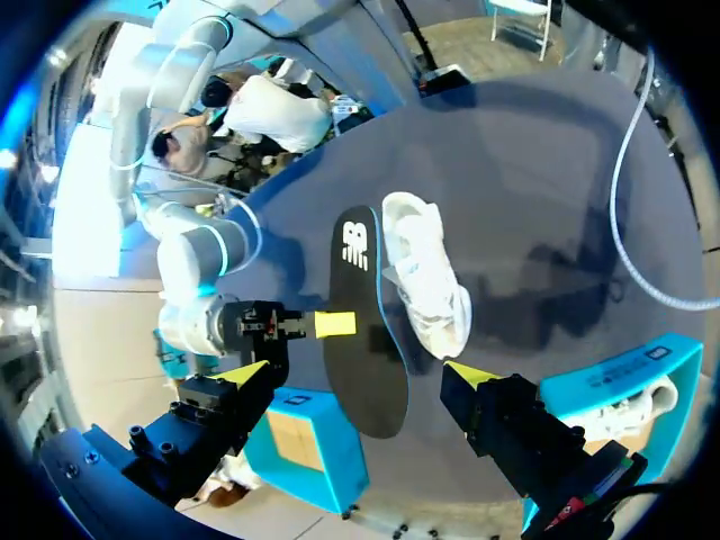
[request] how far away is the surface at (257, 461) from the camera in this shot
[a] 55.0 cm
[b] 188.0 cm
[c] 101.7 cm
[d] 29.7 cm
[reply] a
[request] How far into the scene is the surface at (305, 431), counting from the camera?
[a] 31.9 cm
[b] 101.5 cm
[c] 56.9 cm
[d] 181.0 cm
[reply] c
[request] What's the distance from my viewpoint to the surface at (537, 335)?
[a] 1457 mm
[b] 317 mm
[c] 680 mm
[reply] b
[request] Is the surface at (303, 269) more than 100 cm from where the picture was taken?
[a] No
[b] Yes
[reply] a
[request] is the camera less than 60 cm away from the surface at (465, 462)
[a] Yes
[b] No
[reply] a
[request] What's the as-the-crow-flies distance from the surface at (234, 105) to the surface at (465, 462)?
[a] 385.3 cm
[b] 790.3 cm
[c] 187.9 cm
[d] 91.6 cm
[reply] c
